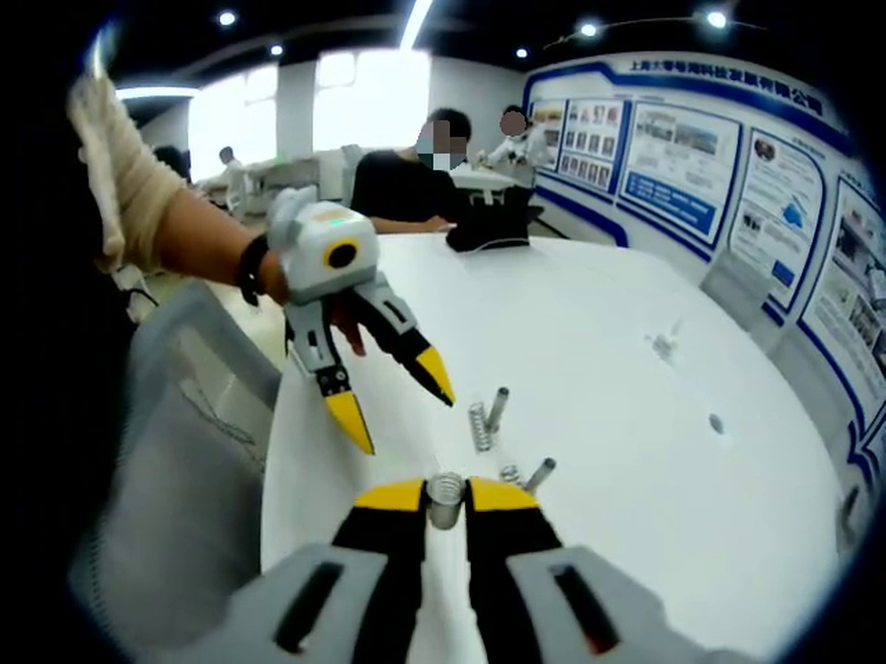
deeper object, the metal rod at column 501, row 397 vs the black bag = The black bag.
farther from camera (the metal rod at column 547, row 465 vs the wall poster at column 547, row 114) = The wall poster.
